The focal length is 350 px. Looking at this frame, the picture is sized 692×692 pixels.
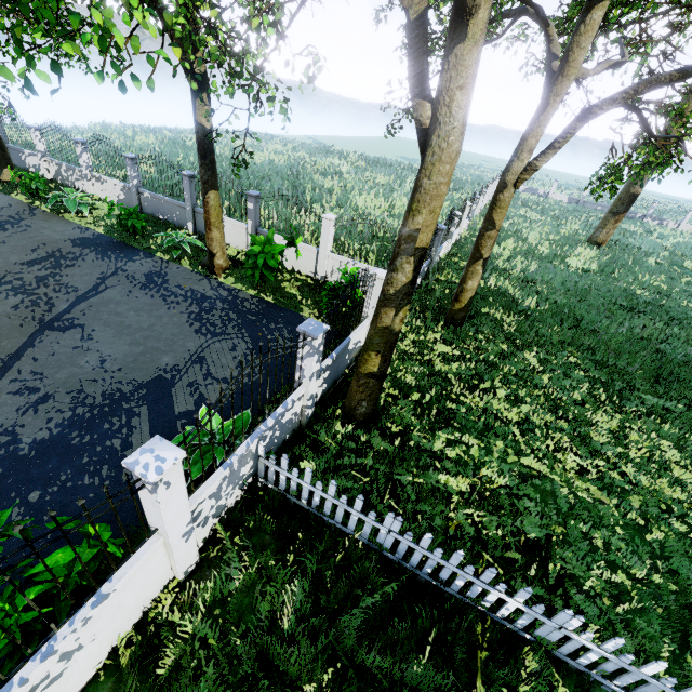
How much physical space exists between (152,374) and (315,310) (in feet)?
17.7

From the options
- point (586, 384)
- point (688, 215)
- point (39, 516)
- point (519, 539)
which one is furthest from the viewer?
point (688, 215)

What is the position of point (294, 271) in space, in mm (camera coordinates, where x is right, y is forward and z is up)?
(-2051, 13820, 2958)

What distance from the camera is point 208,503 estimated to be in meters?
5.04

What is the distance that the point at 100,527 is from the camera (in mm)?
4309

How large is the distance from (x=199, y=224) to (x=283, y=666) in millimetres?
15293

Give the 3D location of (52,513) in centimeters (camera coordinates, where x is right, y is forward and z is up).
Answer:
(-237, 279, -135)

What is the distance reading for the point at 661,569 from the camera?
5820 millimetres

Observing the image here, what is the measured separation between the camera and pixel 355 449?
23.0 ft

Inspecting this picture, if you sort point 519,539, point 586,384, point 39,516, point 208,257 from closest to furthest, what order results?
point 39,516 < point 519,539 < point 586,384 < point 208,257

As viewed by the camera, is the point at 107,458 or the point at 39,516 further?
the point at 107,458

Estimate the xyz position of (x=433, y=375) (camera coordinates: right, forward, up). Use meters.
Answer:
(2.29, 9.10, -0.78)

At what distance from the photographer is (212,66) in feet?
23.4

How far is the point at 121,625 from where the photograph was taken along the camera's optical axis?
4.21 meters

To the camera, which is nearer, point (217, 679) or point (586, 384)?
point (217, 679)

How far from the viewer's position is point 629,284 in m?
18.7

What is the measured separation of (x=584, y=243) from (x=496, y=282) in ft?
44.1

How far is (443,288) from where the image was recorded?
564 inches

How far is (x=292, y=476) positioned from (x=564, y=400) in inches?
300

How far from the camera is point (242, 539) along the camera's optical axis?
5457 millimetres

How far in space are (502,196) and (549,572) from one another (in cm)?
819

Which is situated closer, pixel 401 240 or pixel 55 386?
pixel 401 240

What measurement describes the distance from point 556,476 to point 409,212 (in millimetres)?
5976
